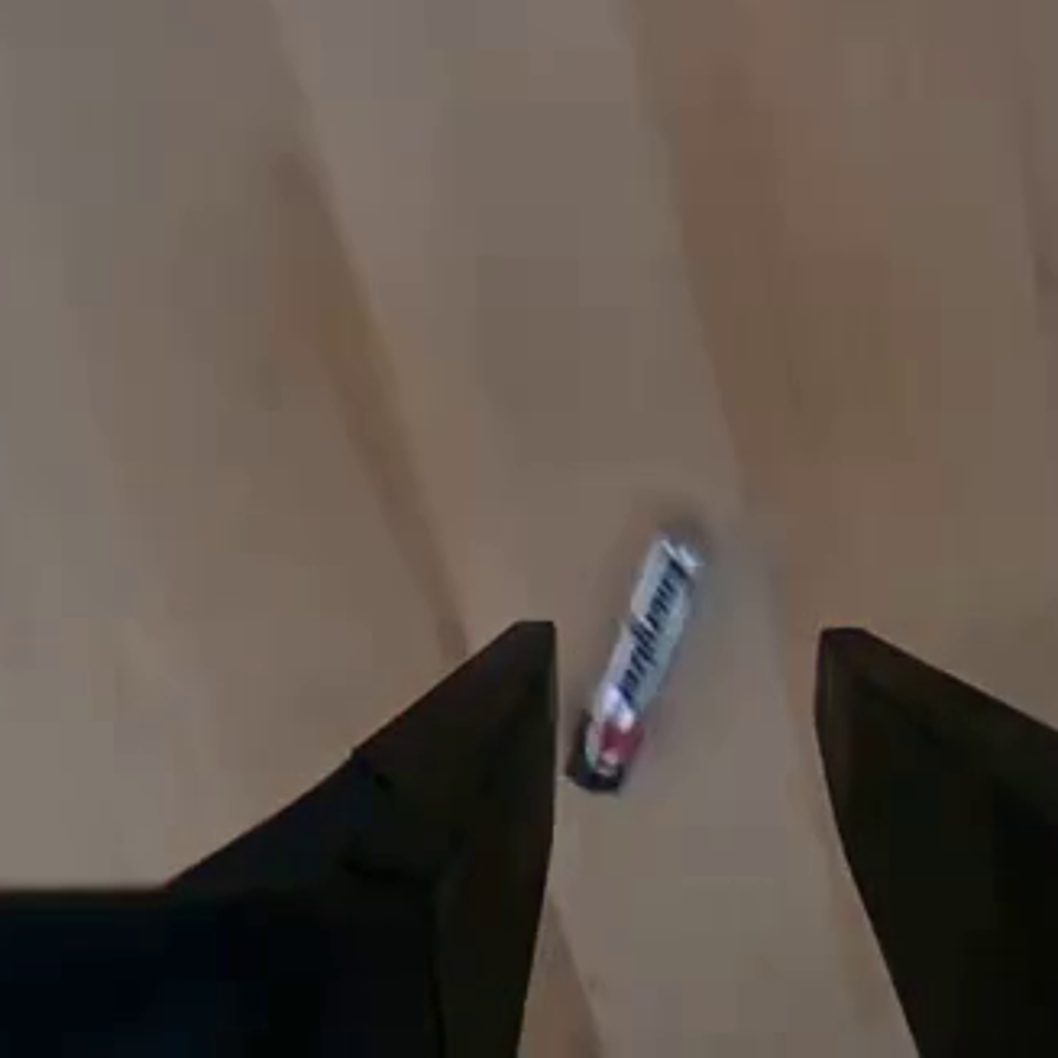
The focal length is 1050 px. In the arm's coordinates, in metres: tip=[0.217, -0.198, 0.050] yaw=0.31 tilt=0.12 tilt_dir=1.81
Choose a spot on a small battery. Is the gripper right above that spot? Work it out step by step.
Small battery: pixel (661, 603)
Spot straight below the gripper: (648, 519)
Error right in the picture ≈ 0.003 m
Error up in the picture ≈ -0.015 m
Picture right, in the arm's axes = (cos(yaw), sin(yaw)) = (cos(0.31), sin(0.31)) = (0.952, 0.305)
Picture up, in the arm's axes = (-sin(yaw), cos(yaw)) = (-0.305, 0.952)
Move = error right * picture right + error up * picture up = 0.003 * (0.952, 0.305) + (-0.015) * (-0.305, 0.952) = (0.007, -0.013) m
New position = tip + move = (0.217, -0.198) + (0.007, -0.013) = (0.224, -0.211) m
Length of the move = sqrt(0.007^2 + (-0.013)^2) = 0.015 m
Lined up (within 0.02 m)? 0.015 < 0.02, so yes
